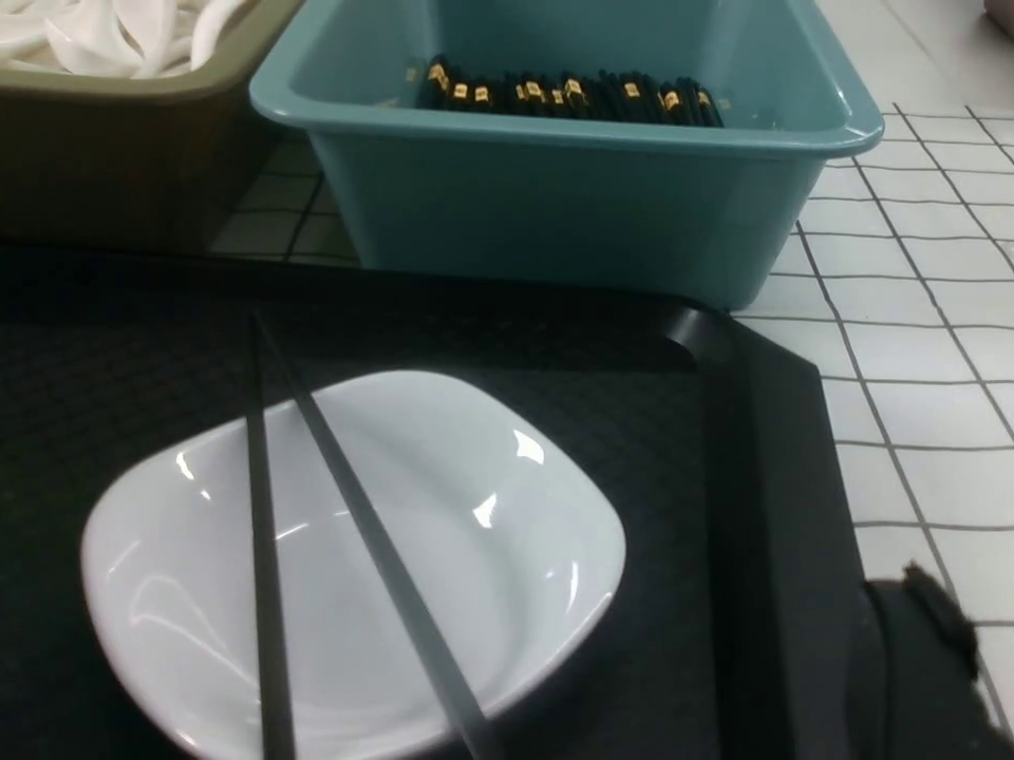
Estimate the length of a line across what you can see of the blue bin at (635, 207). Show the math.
Physical size ≈ 19.1 cm
Opposite edges: (318, 154), (852, 154)
Size in the image = 852 − 318 = 534 px
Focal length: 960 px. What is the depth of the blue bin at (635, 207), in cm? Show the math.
Depth = focal length × physical size ÷ size in the image = 960 × 19.1 ÷ 534 = 34.3 cm
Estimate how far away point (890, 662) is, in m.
0.092
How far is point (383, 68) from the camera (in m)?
0.488
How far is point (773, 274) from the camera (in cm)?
44.0
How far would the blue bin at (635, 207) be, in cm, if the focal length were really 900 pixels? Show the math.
Depth = focal length × physical size ÷ size in the image = 900 × 19.1 ÷ 534 = 32.2 cm
